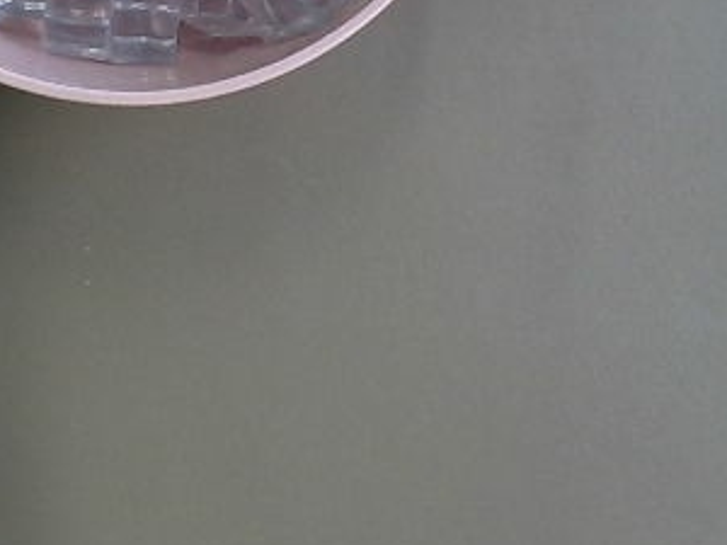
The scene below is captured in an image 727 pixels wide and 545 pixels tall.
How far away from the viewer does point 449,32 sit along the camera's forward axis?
1.291 ft

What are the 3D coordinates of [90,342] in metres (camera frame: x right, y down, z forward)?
(-0.095, 0.024, 0.382)

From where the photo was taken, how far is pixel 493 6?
0.395 m

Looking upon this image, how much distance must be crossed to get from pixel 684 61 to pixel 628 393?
0.119 m

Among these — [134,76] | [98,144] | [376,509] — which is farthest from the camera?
[376,509]

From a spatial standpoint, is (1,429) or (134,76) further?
(1,429)

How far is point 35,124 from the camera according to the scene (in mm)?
373

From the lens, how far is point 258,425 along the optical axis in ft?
1.293

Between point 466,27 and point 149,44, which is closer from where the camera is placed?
point 149,44

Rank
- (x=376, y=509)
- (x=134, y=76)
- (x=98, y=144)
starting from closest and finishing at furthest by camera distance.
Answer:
(x=134, y=76) < (x=98, y=144) < (x=376, y=509)

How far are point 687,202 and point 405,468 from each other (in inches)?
5.42

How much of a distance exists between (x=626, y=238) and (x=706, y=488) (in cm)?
9.6

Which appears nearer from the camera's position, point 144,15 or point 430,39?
point 144,15

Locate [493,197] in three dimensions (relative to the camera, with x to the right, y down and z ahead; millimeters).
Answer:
(45, -26, 401)

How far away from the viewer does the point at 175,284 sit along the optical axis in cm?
38.6

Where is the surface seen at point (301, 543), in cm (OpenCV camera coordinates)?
(-2.2, 9.7, 40.0)

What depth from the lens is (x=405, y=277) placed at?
39.8cm

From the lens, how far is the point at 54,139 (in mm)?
375

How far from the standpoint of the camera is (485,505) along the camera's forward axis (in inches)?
16.14

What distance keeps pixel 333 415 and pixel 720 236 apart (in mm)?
153

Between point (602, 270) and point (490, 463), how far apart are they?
0.080m

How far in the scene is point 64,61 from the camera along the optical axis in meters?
0.320

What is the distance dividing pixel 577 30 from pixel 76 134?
0.178 metres
